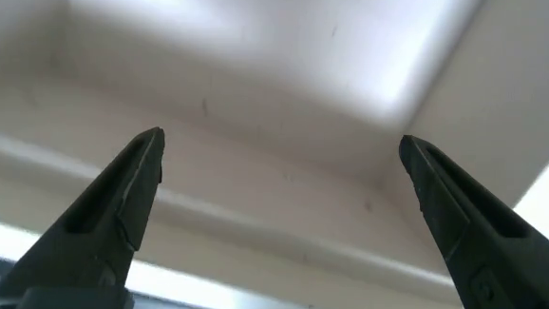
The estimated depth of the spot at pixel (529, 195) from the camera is 185 millimeters.
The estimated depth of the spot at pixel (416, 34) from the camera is 290 millimeters.
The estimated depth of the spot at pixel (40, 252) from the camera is 65 millimeters.
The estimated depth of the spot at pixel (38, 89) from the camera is 217 millimeters.
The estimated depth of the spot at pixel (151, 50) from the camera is 266 millimeters.
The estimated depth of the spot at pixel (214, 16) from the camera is 263 millimeters.
